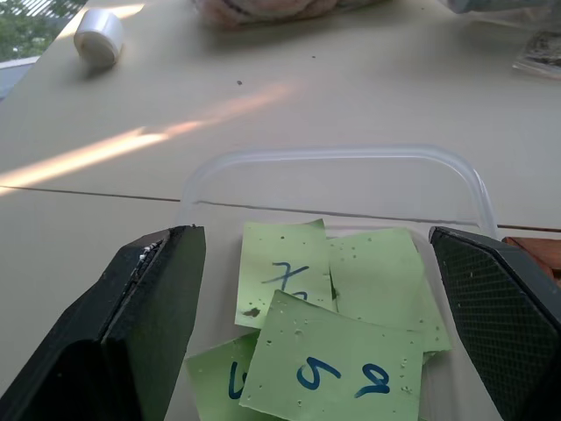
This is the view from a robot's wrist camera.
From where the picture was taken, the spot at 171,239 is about 3.1 inches away.
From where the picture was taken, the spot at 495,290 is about 2.8 inches away.
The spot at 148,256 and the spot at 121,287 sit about 0.4 inches from each other.
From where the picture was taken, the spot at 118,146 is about 11.0 inches away.
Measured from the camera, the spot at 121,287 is 2.5 inches away.
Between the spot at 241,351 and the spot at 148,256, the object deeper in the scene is the spot at 241,351.
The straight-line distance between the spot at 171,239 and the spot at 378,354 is 3.8 inches.
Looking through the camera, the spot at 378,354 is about 5.2 inches away.
